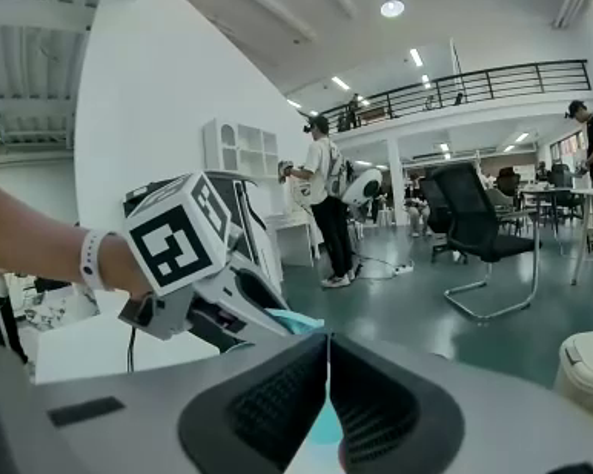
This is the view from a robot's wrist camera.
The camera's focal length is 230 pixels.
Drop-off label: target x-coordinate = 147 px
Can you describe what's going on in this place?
This is a bright indoor workspace with white walls, a green floor and a railed upper level. In the foreground, an arm reaches in beside a gripper device with a patterned cube on it, and dark gripper jaws fill the bottom of the view. Farther back, a person in a light top and dark trousers stands near white shelves, with office chairs and tables to the right.
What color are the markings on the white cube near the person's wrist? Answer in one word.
Black
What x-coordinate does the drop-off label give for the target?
The label gives a target x-coordinate of 147 px.
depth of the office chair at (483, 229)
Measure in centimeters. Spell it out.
one hundred nine centimetres
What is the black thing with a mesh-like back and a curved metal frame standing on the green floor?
It is an office chair.
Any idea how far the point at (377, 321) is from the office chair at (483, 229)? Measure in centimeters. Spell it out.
eighty-nine centimetres
